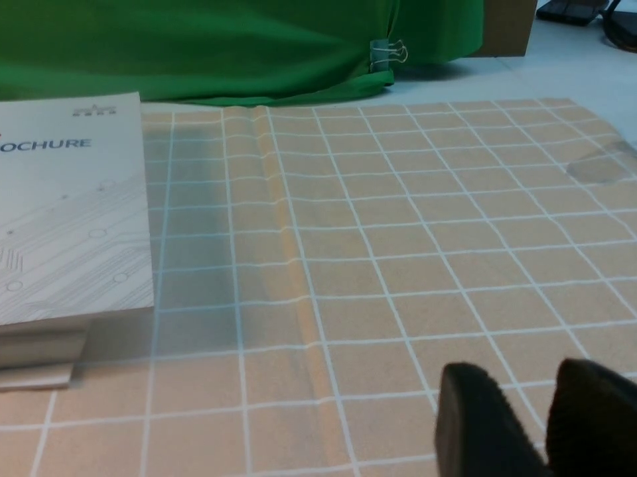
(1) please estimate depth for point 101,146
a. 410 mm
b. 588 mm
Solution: a
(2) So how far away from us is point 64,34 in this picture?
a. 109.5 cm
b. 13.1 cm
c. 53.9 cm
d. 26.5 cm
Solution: c
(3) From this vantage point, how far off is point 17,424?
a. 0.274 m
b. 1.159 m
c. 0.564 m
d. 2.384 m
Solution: a
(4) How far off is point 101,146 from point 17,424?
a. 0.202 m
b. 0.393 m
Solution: a
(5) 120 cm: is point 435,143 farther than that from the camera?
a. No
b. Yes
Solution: a
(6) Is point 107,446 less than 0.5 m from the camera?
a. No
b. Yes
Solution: b
